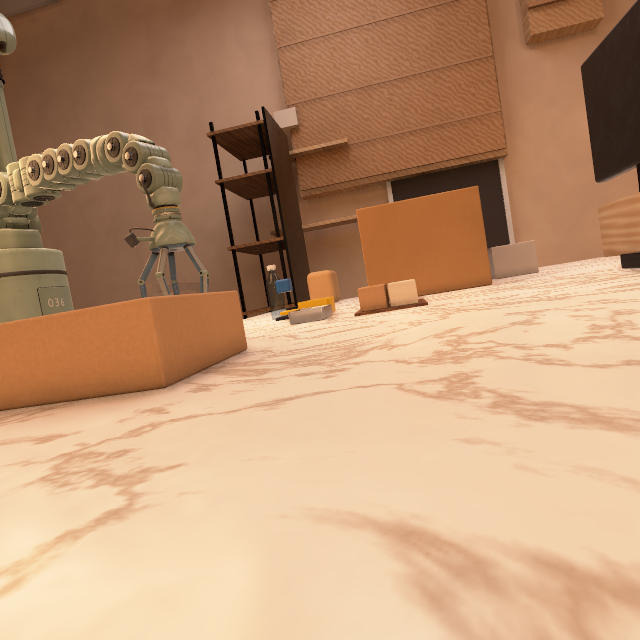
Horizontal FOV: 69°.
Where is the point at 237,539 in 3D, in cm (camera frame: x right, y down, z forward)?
(-2.7, 7.2, 15.3)

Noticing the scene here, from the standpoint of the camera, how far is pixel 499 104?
12.642 feet

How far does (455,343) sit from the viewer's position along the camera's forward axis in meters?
0.478

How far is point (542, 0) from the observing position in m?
3.724

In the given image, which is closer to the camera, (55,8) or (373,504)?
(373,504)

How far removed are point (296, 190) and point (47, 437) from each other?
167.56 inches

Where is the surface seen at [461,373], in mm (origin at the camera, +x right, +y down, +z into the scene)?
(102, 39, 338)

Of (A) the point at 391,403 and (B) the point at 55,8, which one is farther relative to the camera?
(B) the point at 55,8

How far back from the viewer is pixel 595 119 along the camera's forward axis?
136.2cm

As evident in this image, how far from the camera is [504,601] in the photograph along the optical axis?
105mm

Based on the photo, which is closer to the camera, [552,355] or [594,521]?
[594,521]

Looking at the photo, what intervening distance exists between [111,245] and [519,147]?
4.000 m

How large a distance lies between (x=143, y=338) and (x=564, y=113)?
4.510 meters

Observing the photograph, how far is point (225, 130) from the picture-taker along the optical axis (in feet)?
11.224

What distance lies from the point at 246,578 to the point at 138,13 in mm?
5603

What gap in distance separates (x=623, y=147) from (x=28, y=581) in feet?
4.933

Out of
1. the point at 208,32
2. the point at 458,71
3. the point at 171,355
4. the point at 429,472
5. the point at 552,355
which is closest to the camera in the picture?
the point at 429,472

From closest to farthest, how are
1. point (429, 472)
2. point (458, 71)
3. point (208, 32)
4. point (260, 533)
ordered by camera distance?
point (260, 533), point (429, 472), point (458, 71), point (208, 32)

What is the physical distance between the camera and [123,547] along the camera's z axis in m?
0.160

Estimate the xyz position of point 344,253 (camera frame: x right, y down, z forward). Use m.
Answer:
(0.230, -0.625, 4.382)

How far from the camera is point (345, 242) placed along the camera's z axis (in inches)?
172.11

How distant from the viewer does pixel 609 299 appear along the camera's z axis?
2.067ft

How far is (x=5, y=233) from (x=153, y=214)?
1.897ft
